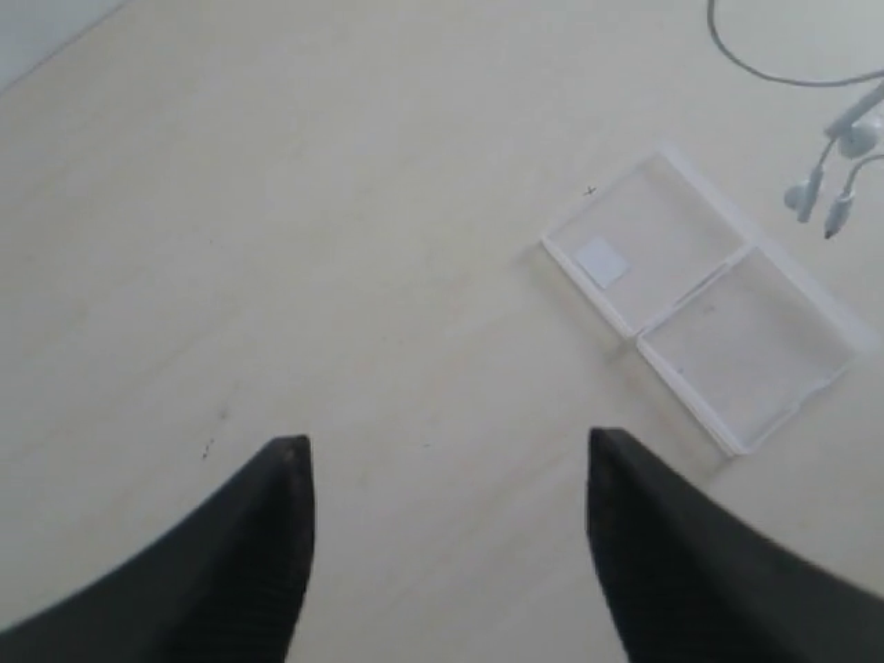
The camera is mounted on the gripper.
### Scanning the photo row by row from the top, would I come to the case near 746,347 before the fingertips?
yes

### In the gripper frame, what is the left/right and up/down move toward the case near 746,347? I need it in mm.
right 195; down 110

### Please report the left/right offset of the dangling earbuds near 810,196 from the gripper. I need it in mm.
right 248

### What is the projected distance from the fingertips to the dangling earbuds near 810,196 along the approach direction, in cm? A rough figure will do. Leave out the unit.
36

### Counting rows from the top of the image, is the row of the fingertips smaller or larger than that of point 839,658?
smaller

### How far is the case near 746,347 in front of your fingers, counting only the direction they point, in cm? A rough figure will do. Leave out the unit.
30

